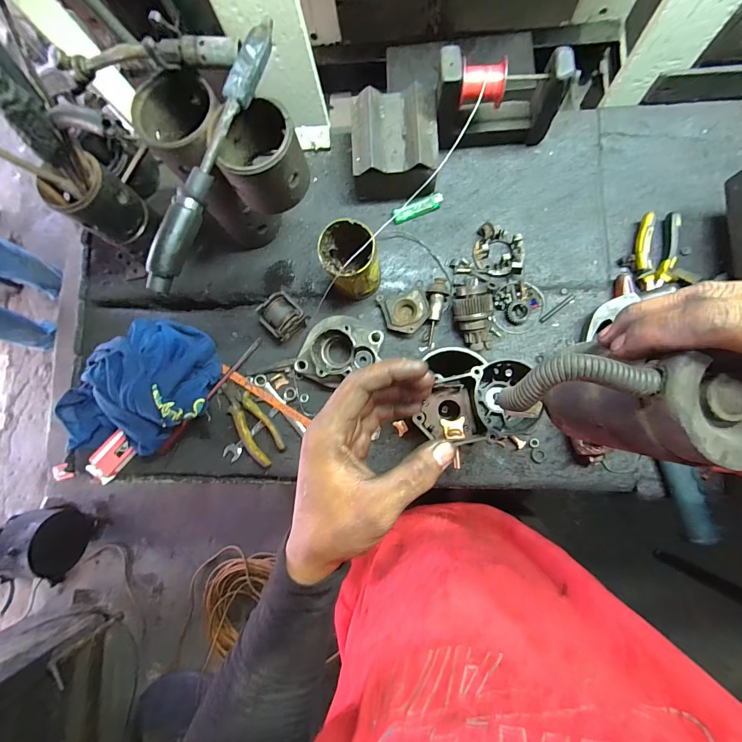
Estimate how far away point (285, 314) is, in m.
0.545
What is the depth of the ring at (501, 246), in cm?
54.6
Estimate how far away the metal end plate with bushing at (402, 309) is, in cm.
56.1
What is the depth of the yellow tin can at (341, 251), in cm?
52.8
